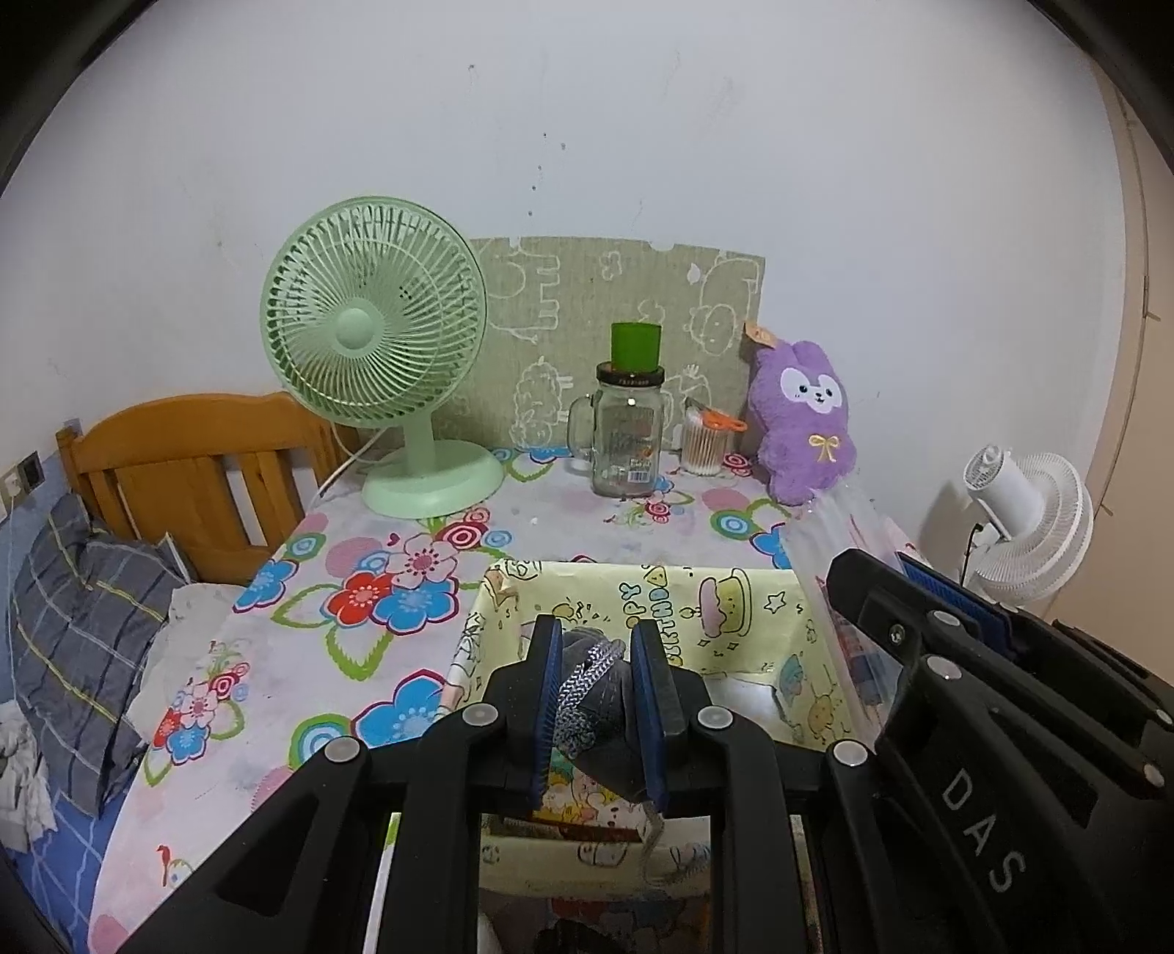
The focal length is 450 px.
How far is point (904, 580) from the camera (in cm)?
9.1
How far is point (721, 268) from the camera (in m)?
0.50
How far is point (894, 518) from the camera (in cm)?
69.9
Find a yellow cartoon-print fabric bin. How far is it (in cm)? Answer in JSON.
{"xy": [735, 621], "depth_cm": 24.4}
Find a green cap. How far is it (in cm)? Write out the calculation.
Location: (633, 339)
Edges: (611, 347), (659, 348)
Apparent size = √((659 − 611)² + (348 − 347)²) = 48 px
True size ≈ 4.8 cm
Distance = focal length × true size / apparent size = 450 × 4.8 / 48 = 45.0 cm
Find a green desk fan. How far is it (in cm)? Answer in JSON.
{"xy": [373, 303], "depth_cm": 30.0}
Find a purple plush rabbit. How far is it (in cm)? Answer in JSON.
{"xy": [797, 392], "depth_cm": 48.8}
